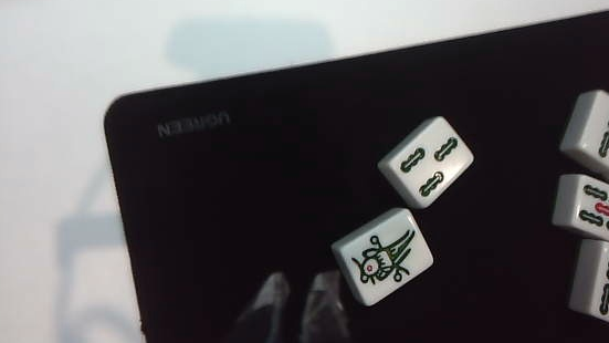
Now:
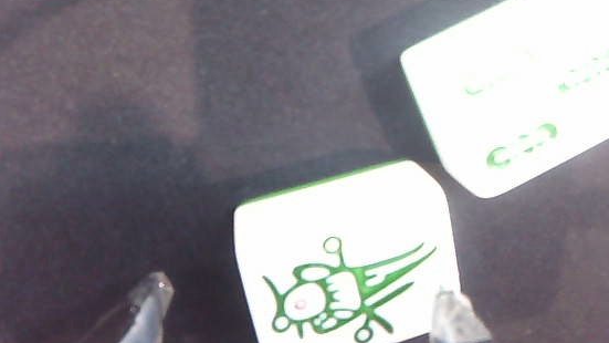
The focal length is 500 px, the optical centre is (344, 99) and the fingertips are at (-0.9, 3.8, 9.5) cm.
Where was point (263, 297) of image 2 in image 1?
[354, 267]
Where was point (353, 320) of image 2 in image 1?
[391, 271]
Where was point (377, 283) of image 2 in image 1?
[396, 252]
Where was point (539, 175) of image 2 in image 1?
[440, 194]
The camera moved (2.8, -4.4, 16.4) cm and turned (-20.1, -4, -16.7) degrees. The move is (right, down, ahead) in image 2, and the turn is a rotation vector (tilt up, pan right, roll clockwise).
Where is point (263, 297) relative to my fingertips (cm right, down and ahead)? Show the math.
Same point in image 1: (354, 267)
Lens distortion: small
Without the rotation = (354, 267) rotated by (20.1, 4, 16.7) degrees = (366, 89)
Shift in y = 89 - 297 = -208 px
Pixels from centre = 89 - 99 = -10 px
Depth = (focal length · move down - pixels from centre · move ahead) / shift = (500 · (-4.4) - (-10) · 16.4) / (-208) = (-2200 - (-164)) / (-208) = -2036 / (-208) = 9.8 cm
Right of the camera = (x - centre x) · depth / focal length = (263 - 344) · 9.8 / 500 = -1.6 cm
Down from the camera = (y - centre y) · depth / focal length = (297 - 99) · 9.8 / 500 = 3.9 cm
Offset = (right, down, depth) - fingertips = (-1.6, 3.9, 9.8) - (-0.9, 3.8, 9.5) = (-0.7, 0.1, 0.3) cm
Is that point where the fingertips would close? yes
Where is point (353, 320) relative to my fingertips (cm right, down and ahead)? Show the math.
Same point in image 1: (391, 271)
Lens distortion: small
Without the rotation = (391, 271) rotated by (20.1, 4, 16.7) degrees = (398, 103)
Shift in y = 103 - 320 = -217 px
Pixels from centre = 103 - 99 = 4 px
Depth = (focal length · move down - pixels from centre · move ahead) / shift = (500 · (-4.4) - 4 · 16.4) / (-217) = (-2200 - 65.6) / (-217) = -2265.6 / (-217) = 10.4 cm
Right of the camera = (x - centre x) · depth / focal length = (353 - 344) · 10.4 / 500 = 0.2 cm
Down from the camera = (y - centre y) · depth / focal length = (320 - 99) · 10.4 / 500 = 4.6 cm
Offset = (right, down, depth) - fingertips = (0.2, 4.6, 10.4) - (-0.9, 3.8, 9.5) = (1.1, 0.8, 0.9) cm
Is that point where the fingertips would close? maybe
